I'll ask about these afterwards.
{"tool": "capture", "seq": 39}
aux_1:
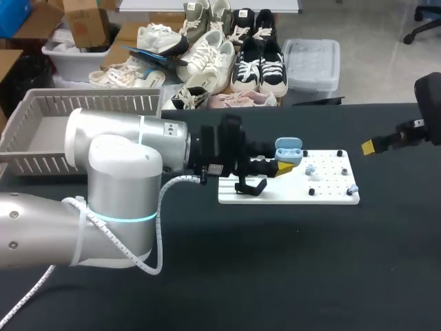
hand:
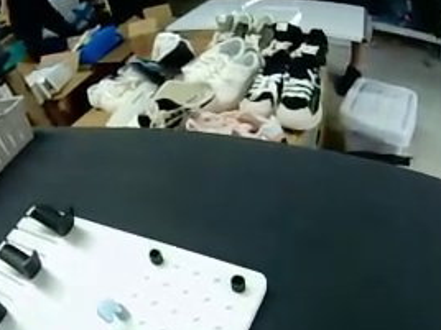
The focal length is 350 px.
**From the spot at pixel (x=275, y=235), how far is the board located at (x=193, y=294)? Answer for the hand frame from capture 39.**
~0.098 m

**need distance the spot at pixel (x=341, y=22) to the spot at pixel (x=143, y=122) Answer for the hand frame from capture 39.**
~1.055 m

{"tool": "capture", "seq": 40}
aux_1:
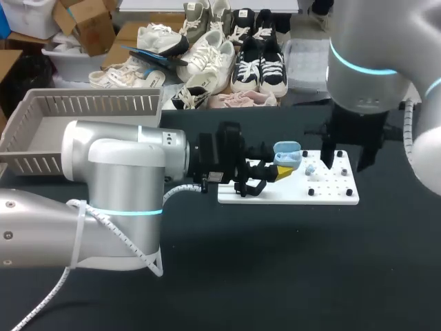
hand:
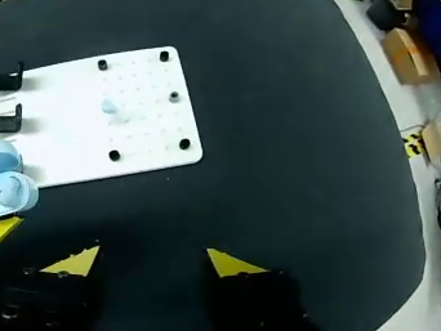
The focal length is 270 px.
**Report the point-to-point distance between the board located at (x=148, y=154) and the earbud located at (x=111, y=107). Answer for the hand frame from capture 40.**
~0.069 m

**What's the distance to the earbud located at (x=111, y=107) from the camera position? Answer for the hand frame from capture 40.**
~0.267 m

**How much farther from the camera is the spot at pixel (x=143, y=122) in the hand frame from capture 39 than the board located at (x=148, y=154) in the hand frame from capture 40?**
0.563 m

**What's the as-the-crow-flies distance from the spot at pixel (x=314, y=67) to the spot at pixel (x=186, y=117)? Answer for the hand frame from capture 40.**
~0.243 m

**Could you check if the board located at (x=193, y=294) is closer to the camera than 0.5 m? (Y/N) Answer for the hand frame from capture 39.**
Y

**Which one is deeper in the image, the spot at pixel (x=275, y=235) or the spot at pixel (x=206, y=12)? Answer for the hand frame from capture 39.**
the spot at pixel (x=206, y=12)

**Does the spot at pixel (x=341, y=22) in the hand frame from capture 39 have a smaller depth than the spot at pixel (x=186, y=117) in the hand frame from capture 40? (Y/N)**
N

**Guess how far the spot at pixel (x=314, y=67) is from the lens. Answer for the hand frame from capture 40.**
~0.411 m

